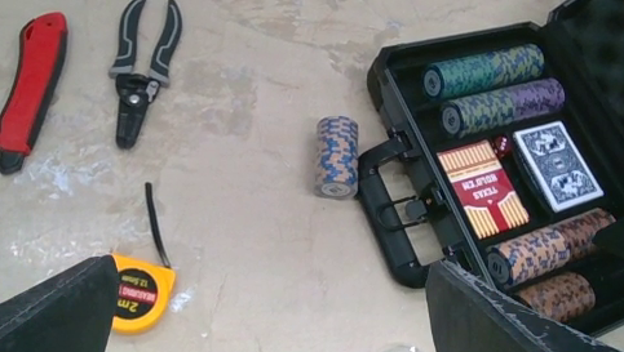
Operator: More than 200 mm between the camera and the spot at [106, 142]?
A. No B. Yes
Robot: B. Yes
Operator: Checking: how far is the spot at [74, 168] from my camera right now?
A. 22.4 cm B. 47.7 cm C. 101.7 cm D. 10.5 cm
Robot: B. 47.7 cm
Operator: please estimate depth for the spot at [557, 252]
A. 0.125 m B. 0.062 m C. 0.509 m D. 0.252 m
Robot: C. 0.509 m
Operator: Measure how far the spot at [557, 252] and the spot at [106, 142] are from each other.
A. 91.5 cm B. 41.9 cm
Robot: B. 41.9 cm
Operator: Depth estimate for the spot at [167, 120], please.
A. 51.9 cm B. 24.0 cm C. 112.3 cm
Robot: A. 51.9 cm
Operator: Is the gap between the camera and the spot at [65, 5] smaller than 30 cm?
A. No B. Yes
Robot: A. No
